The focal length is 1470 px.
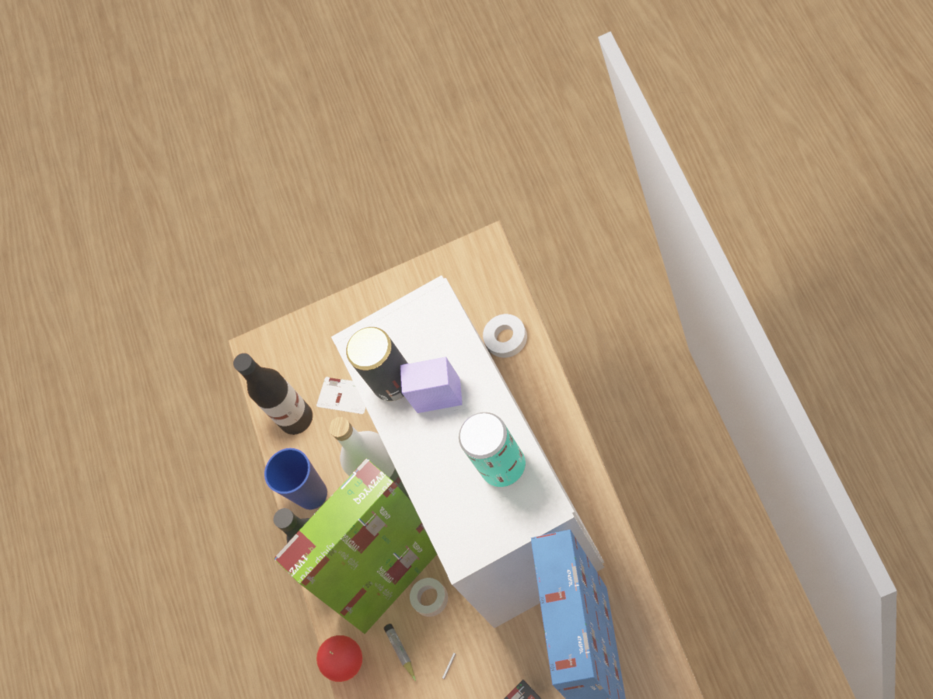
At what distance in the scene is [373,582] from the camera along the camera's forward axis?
85.60 inches

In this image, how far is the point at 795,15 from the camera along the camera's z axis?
3.48 metres

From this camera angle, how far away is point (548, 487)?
79.56 inches

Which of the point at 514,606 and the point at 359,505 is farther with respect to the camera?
the point at 514,606

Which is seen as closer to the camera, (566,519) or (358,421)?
(566,519)

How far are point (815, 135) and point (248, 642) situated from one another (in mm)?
1692

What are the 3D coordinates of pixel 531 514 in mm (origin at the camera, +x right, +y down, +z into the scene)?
(89, 225, 2011)

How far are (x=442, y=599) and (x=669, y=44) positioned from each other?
1797mm

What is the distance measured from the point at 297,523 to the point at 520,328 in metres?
0.51

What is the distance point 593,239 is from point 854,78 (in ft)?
2.30

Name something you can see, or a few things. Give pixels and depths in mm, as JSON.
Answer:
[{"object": "cup", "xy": [292, 475], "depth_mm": 2358}]

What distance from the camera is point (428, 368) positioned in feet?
6.75

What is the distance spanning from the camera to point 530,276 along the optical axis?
3.37m

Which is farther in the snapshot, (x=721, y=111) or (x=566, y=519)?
(x=721, y=111)

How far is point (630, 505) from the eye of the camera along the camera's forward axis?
3086 mm

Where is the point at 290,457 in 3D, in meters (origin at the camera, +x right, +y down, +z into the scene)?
(-0.277, 0.169, 2.317)

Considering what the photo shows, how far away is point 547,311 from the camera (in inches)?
130.92

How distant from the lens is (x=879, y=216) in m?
3.22
